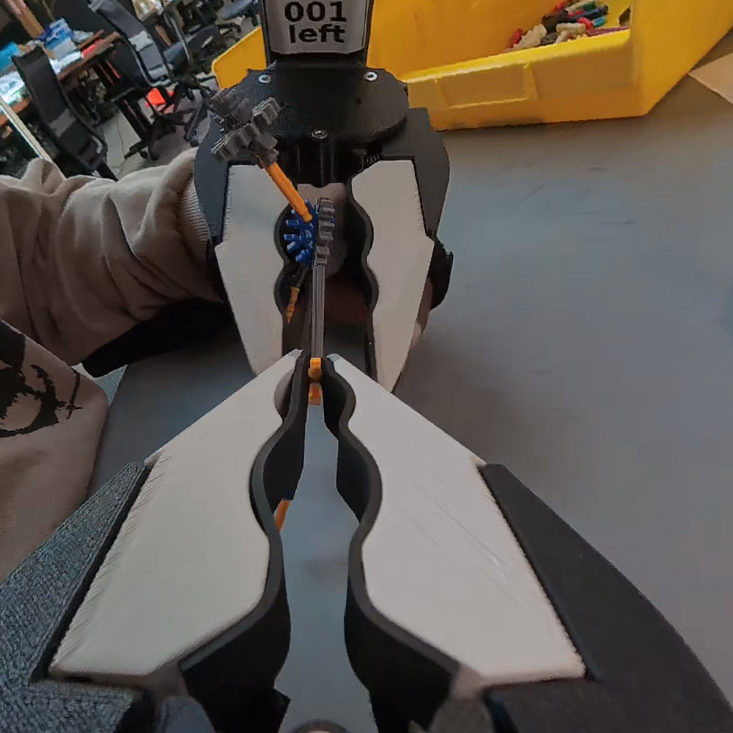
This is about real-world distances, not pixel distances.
Q: distance between the point at <591, 137> and the point at <537, 672>? Use a full sentence.
A: From the point at <591, 137> to the point at <537, 672> it is 364 mm.
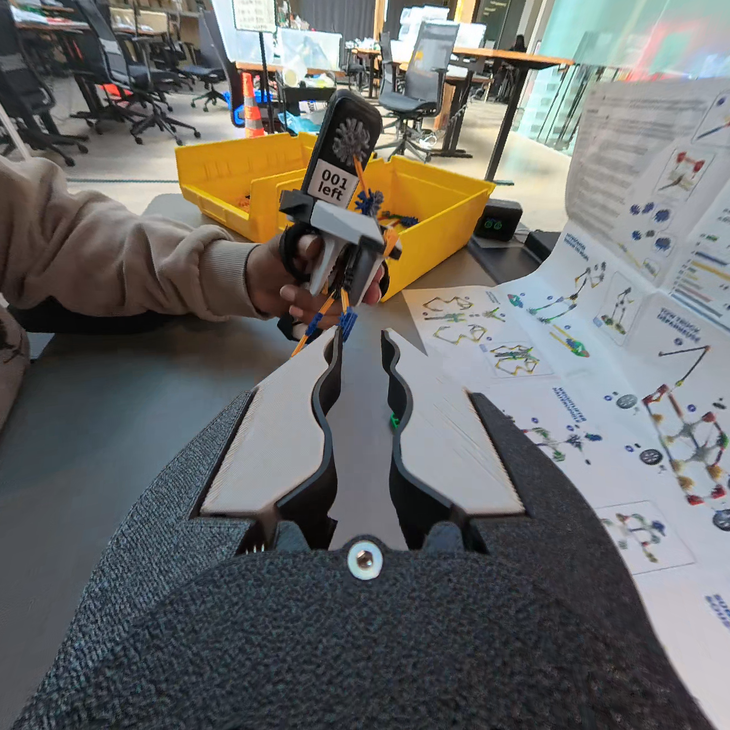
Q: distance between the point at <276, 130> and the point at <4, 689>? Use a full sentence.
A: From the point at <276, 130> to the point at <4, 689> it is 3077 mm.
